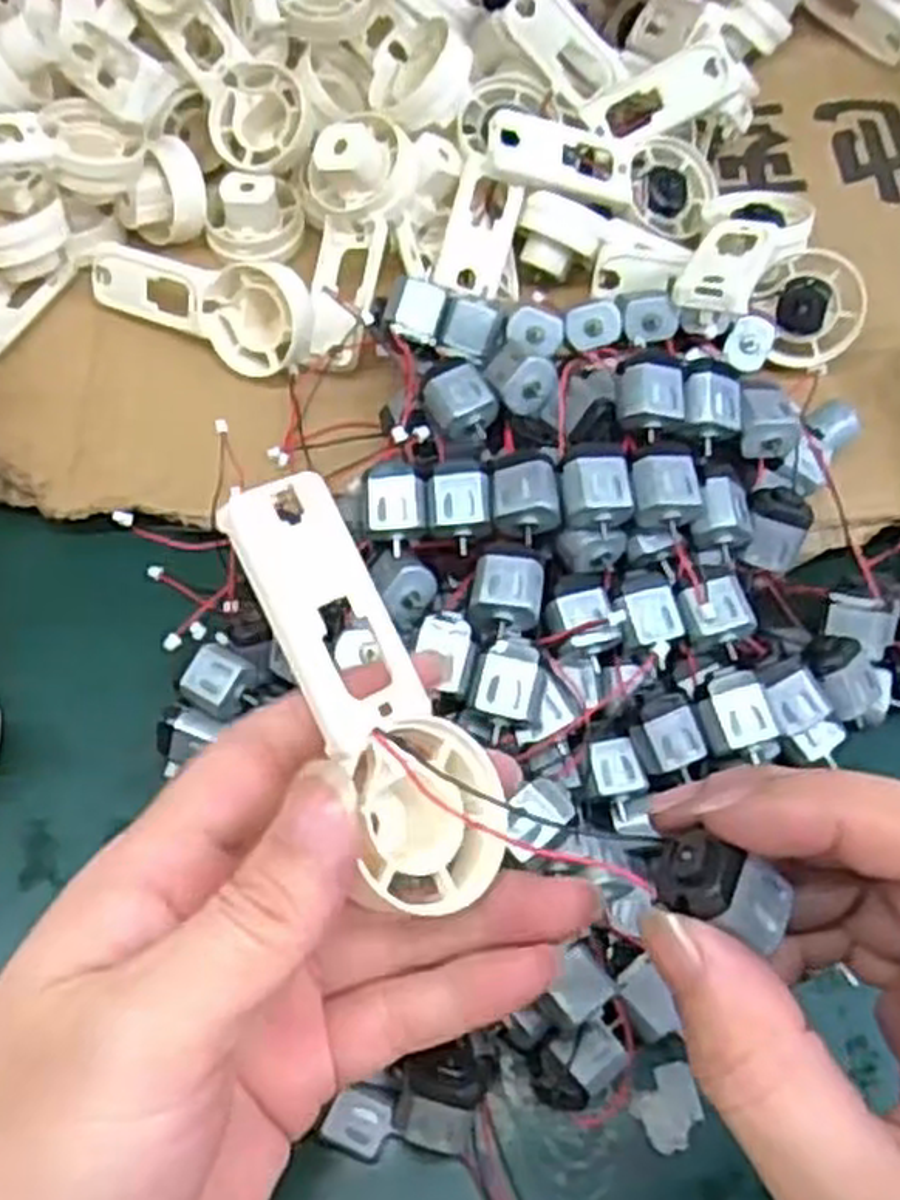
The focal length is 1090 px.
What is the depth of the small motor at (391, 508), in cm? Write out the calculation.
Edges: (393, 460), (396, 555)
Physical size: about 2.9 cm
Size in the image = sqrt((396 - 393)^2 + (555 - 460)^2) = 95 px
Depth = focal length * physical size / size in the image = 1090 * 2.9 / 95 = 33.3 cm
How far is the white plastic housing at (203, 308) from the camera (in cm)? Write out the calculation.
Edges: (93, 297), (311, 321)
Physical size: about 8.2 cm
Size in the image = sqrt((311 - 93)^2 + (321 - 297)^2) = 219 px
Depth = focal length * physical size / size in the image = 1090 * 8.2 / 219 = 40.8 cm
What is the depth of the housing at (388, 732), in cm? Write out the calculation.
Edges: (285, 476), (463, 911)
Physical size: about 9.7 cm
Size in the image = sqrt((463 - 285)^2 + (911 - 476)^2) = 470 px
Depth = focal length * physical size / size in the image = 1090 * 9.7 / 470 = 22.5 cm
